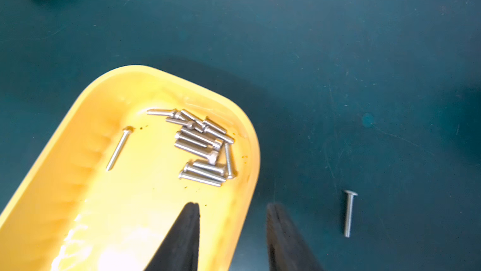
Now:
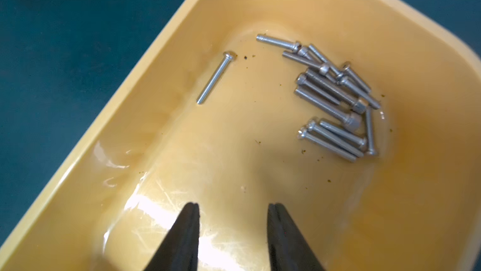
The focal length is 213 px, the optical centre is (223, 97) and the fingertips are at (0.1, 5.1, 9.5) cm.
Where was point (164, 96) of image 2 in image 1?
[71, 173]
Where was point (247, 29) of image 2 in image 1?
[138, 109]
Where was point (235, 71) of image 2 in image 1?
[134, 140]
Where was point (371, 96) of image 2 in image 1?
[227, 135]
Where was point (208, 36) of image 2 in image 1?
[101, 123]
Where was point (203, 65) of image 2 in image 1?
[106, 141]
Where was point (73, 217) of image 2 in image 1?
out of view
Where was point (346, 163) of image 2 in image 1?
[216, 188]
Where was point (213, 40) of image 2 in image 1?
[109, 124]
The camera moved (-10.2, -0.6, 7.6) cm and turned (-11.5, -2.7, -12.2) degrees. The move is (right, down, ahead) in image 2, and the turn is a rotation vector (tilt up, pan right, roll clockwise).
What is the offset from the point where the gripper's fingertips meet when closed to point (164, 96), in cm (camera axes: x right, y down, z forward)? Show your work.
Same point in image 1: (71, 173)
Lens distortion: small
Without the rotation = (71, 173) rotated by (11.5, 2.7, 12.2) degrees = (83, 96)
Disparity in x = 83 − 164 = -81 px
Pixels from centre = 83 − 223 = -140 px
Depth = (focal length × move right − pixels from centre × move ahead) ÷ disparity = (213 × (-10.2) − (-140) × 7.6) ÷ (-81) = (-2172.6 − (-1064)) ÷ (-81) = -1108.6 ÷ (-81) = 13.7 cm
Right of the camera = (x − centre x) × depth ÷ focal length = (164 − 223) × 13.7 ÷ 213 = -3.8 cm
Down from the camera = (y − centre y) × depth ÷ focal length = (96 − 97) × 13.7 ÷ 213 = -0.1 cm
From the fingertips = (right, down, depth) − fingertips = (-3.8, -0.1, 13.7) − (0.1, 5.1, 9.5) = (-3.9, -5.2, 4.2) cm
If I closed now, would that point be between the fingertips? no
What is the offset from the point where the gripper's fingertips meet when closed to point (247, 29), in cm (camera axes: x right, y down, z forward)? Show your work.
Same point in image 1: (138, 109)
Lens distortion: small
Without the rotation = (138, 109) rotated by (11.5, 2.7, 12.2) degrees = (152, 49)
Disparity in x = 152 − 247 = -95 px
Pixels from centre = 152 − 223 = -71 px
Depth = (focal length × move right − pixels from centre × move ahead) ÷ disparity = (213 × (-10.2) − (-71) × 7.6) ÷ (-95) = (-2172.6 − (-539.6)) ÷ (-95) = -1633 ÷ (-95) = 17.2 cm
Right of the camera ≈ 1.9 cm
Down from the camera ≈ -5.1 cm
From the fingertips = (right, down, depth) − fingertips = (1.9, -5.1, 17.2) − (0.1, 5.1, 9.5) = (1.8, -10.2, 7.7) cm
If I closed now, would that point be between the fingertips? no
